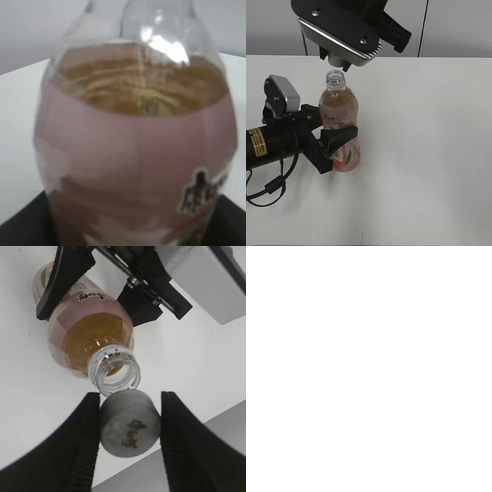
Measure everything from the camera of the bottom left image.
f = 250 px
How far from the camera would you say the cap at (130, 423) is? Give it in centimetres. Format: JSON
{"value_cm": 10.9}
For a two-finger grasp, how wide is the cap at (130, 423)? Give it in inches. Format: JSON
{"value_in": 1.1}
